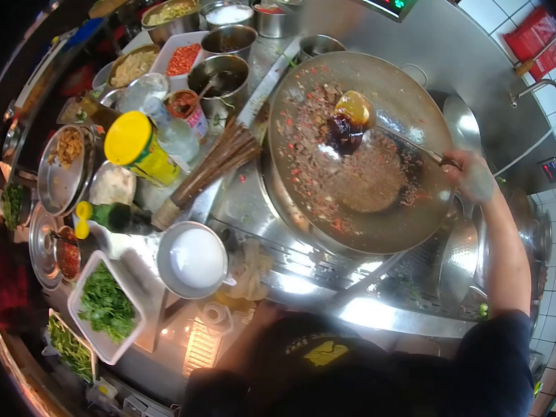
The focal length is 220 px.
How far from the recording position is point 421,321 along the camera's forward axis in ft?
1.50

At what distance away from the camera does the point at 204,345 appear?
116.3cm

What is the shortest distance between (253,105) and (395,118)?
1.352ft

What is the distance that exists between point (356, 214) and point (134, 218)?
1.650ft

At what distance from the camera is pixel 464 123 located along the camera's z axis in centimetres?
54.9

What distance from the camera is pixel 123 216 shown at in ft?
1.12

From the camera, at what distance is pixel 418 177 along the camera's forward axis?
51.8cm

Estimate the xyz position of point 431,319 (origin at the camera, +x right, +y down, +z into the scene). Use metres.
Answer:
(0.455, 0.332, 0.457)

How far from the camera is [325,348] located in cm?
30.4

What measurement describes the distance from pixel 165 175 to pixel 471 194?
61.6 cm

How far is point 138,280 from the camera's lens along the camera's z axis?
445 millimetres

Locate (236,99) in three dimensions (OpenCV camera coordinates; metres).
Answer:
(-0.102, -0.258, 0.459)

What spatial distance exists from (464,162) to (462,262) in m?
0.54

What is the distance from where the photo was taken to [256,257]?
1.441ft

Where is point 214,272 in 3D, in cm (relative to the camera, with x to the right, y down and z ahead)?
(-13.6, 13.4, 42.9)

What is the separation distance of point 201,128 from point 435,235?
0.77 meters

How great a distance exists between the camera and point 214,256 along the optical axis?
44.7cm

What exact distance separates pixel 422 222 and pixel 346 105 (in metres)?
0.36
